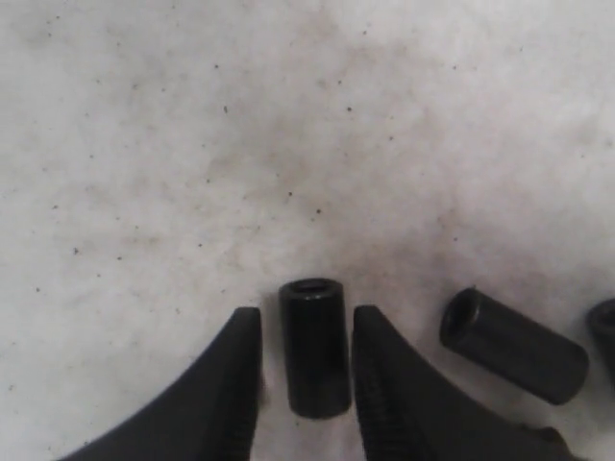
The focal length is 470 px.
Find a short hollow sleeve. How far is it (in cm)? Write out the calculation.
Pixel: (314, 348)
Endpoints: (309, 278), (322, 419)
Size in pixels = √((322 - 309)² + (419 - 278)²) = 142 px
Actual size ≈ 3.6 cm
Distance from the camera = focal length · actual size / size in pixels = 470 · 3.6 / 142 = 11.9 cm
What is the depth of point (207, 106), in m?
0.129
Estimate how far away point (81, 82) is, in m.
0.129
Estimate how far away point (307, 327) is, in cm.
11.9
